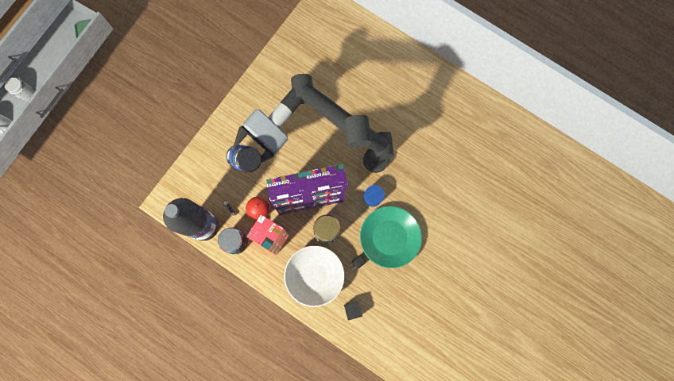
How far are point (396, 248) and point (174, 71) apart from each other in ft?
5.463

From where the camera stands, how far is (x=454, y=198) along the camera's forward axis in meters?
1.406

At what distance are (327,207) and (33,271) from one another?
1662mm

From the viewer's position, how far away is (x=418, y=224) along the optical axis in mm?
1362

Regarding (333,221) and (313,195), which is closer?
(313,195)

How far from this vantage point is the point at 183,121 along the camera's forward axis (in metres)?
2.358

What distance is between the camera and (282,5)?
98.52 inches

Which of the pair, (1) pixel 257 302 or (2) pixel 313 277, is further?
(1) pixel 257 302

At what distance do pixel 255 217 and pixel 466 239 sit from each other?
0.630 metres

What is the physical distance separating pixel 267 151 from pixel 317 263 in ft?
1.199

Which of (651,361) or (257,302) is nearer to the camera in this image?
(651,361)

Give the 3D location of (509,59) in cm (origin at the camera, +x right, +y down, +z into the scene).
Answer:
(49.2, -37.4, 131.4)

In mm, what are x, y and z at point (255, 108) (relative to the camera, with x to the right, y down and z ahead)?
(-255, -258, 1439)

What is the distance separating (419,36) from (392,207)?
0.565 meters

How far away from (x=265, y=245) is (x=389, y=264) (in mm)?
388

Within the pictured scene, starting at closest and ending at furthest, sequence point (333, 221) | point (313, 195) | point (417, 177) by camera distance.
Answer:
point (313, 195) < point (333, 221) < point (417, 177)

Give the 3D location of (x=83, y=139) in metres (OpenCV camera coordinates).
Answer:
(-1.282, -0.259, 2.321)

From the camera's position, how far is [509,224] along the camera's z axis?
1.397 meters

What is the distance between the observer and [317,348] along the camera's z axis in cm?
216.7

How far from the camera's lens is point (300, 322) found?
2.187m

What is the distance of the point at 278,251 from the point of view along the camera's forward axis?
4.414ft

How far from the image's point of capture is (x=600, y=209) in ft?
4.645

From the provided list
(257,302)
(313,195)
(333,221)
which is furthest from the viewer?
(257,302)
